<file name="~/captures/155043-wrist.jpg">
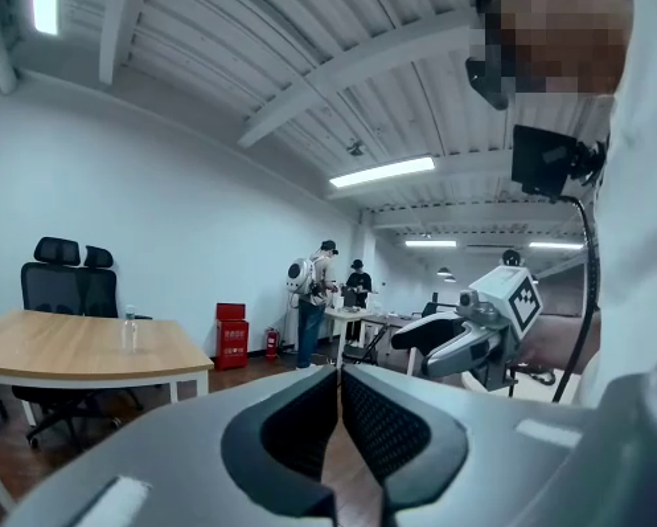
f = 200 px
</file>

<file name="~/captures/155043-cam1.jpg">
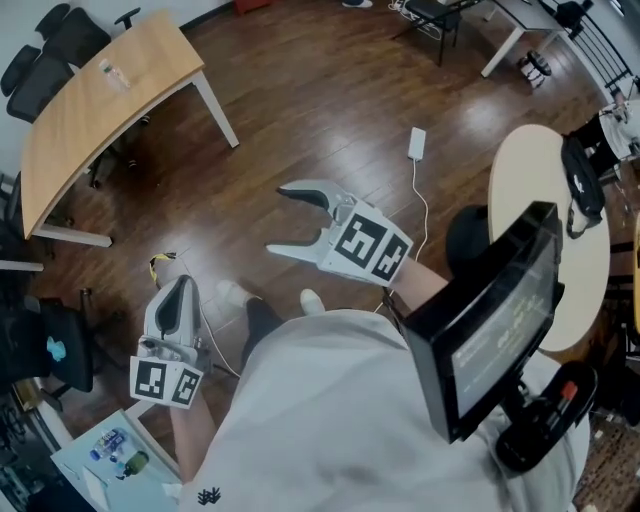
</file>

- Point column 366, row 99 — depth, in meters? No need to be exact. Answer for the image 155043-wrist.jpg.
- Its depth is about 1.5 m.
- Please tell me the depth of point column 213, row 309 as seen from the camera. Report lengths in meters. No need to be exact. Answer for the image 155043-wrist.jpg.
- Maybe 1.8 m.
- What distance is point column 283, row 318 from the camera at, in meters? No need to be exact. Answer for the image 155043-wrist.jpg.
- That's 2.4 m.
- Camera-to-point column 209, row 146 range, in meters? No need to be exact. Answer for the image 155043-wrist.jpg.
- 1.6 m, roughly.
